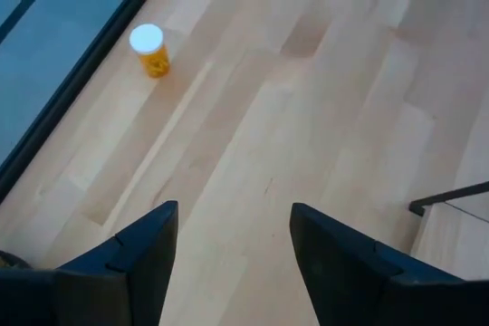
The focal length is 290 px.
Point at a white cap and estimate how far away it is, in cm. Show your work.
Pixel: (147, 36)
Endpoints: (129, 38), (162, 38)
Size in the image = 162 − 129 = 33 px
Physical size ≈ 4.4 cm
Distance from the camera = focal length × physical size / size in the image = 290 × 4.4 / 33 = 38.7 cm
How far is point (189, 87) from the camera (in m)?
0.44
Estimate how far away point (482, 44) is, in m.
0.43
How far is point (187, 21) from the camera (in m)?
0.47
